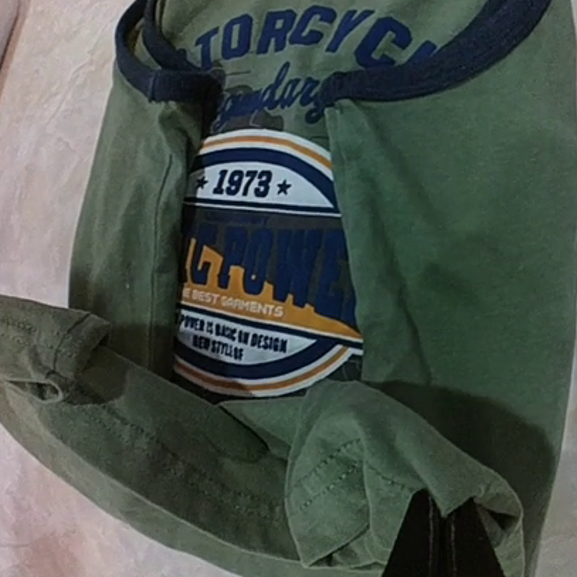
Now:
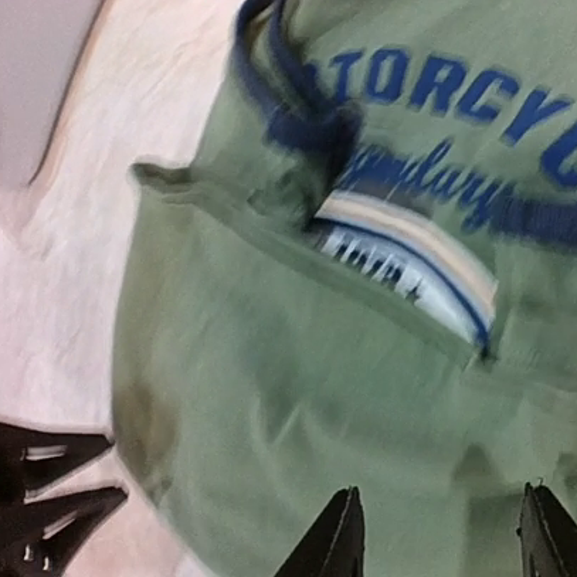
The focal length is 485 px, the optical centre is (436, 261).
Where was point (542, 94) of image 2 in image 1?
[353, 11]
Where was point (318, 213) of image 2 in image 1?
[200, 152]
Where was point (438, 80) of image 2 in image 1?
[277, 27]
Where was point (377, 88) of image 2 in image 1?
[232, 46]
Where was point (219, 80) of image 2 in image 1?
[110, 85]
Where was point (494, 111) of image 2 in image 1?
[319, 33]
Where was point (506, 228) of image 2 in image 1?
[329, 102]
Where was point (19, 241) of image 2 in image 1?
out of view
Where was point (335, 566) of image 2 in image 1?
on the gripper
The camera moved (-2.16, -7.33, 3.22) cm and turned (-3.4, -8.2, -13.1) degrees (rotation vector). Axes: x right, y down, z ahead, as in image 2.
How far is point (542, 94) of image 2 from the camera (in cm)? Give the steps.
Match in image 1: (353, 11)
Lens distortion: too large to triangulate
Depth ≈ 17.6 cm
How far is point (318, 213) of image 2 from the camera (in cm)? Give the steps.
Match in image 1: (200, 152)
Lens distortion: too large to triangulate
Depth ≈ 20.9 cm
